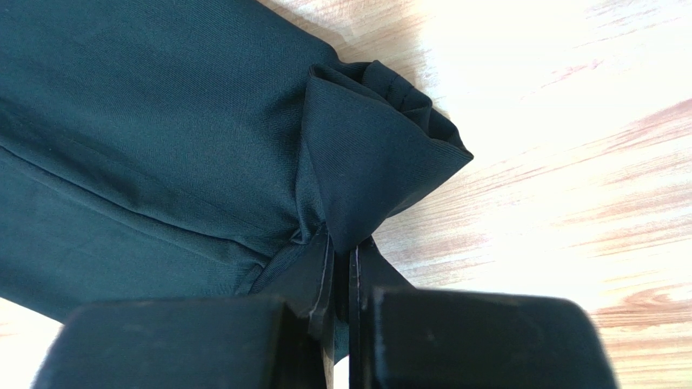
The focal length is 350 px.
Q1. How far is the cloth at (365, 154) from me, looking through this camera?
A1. around 10.9 cm

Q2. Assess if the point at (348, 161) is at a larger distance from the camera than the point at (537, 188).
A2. no

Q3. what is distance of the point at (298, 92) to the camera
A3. around 12.7 cm

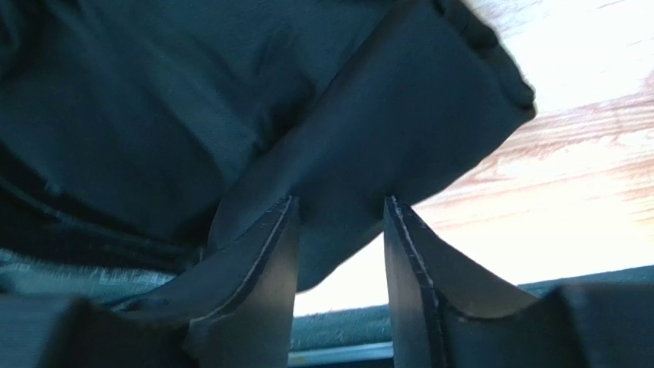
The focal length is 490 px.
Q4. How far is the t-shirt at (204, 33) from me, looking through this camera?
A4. around 18.7 cm

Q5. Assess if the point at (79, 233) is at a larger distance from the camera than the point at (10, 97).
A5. no

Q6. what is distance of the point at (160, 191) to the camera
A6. around 22.7 cm

